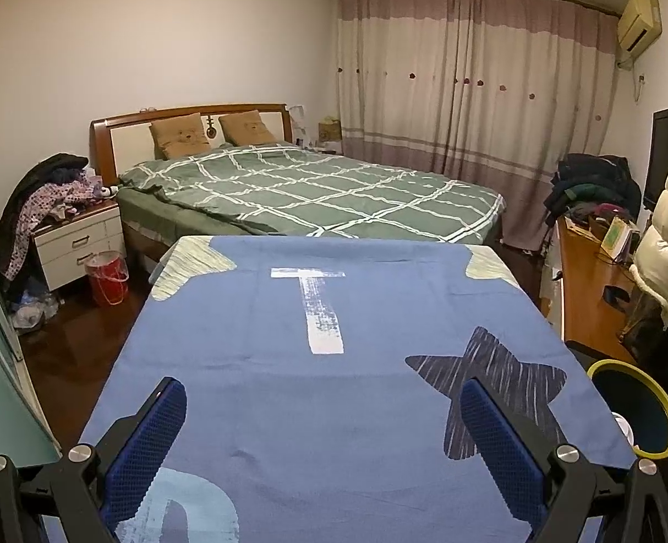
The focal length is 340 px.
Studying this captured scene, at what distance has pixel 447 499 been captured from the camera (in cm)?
22.0

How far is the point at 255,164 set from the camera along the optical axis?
2.286 metres

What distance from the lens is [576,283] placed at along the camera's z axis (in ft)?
3.330

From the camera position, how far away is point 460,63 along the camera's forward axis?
8.370 ft

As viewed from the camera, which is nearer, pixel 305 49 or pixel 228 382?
pixel 228 382

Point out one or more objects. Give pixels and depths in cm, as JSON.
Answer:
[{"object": "blue tablecloth", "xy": [322, 367], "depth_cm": 35.4}, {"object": "red bucket", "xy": [106, 278], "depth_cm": 155.8}, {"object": "nightstand", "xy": [80, 240], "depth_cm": 153.0}, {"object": "wooden desk", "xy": [592, 290], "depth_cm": 97.0}, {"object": "green checked bed", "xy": [311, 191], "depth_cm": 172.5}]

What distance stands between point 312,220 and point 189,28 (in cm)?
210.0

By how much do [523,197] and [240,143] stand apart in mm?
2449

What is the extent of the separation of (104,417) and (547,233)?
310.6 cm

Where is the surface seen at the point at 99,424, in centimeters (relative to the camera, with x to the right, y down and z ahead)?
(-22.6, 14.6, 24.3)

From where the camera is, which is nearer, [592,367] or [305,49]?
[592,367]

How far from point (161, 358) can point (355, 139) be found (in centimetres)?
347.8

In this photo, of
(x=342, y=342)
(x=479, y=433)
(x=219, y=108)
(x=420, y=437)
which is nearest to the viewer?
(x=479, y=433)

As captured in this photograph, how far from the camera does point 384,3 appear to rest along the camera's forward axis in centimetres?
266.0

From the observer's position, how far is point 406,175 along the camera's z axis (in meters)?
2.252

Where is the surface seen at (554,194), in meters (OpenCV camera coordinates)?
(1.628, -0.584, 2.071)

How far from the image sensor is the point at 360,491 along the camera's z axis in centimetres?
22.8

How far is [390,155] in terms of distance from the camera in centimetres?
328.3
